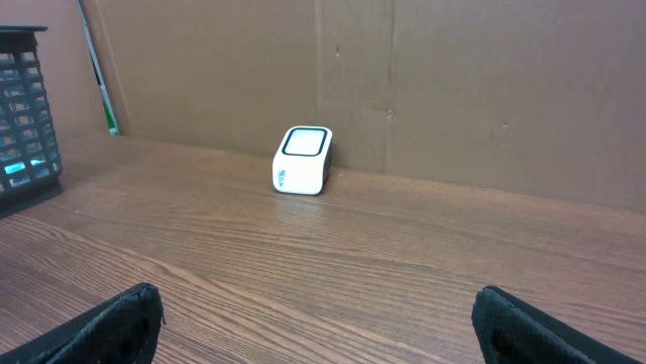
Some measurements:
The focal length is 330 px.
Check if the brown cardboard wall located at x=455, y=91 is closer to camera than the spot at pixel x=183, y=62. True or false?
True
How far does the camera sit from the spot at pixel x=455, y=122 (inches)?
The depth is 22.2 in.
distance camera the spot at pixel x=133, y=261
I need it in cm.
I'd estimate 41.8 cm.
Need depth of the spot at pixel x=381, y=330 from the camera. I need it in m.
Looks like 0.315 m.
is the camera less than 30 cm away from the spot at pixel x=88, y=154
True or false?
False
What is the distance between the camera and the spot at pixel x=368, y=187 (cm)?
60.2 cm, roughly.
